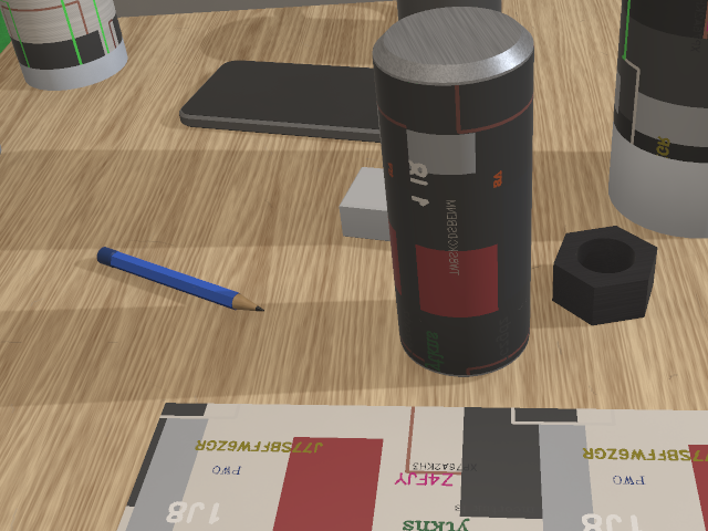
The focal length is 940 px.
The distance from the pencil at 176,280 to the can at 458,184 is 16.8 cm.
From the camera's viewpoint, the farther of the phone at 288,101 and the nut at 604,290 is the phone.
Of the can at 458,184 and the pencil at 176,280, the shallower in depth is the can.
From the lens, point 106,250 is about 45.1 cm away.
